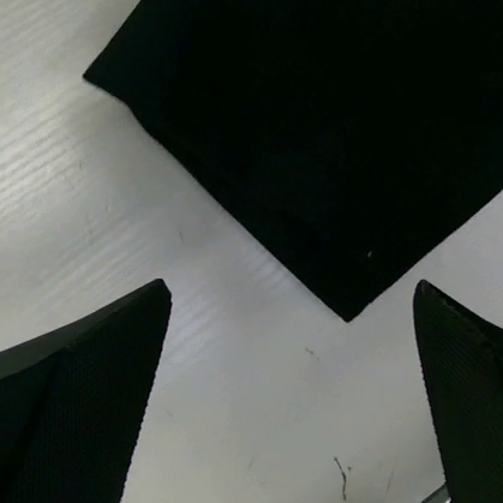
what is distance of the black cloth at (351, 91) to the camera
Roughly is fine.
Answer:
About 223 mm
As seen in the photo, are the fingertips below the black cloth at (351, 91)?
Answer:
Yes
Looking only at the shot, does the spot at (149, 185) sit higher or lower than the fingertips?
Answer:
Higher
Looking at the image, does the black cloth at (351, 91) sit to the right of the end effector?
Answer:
Yes
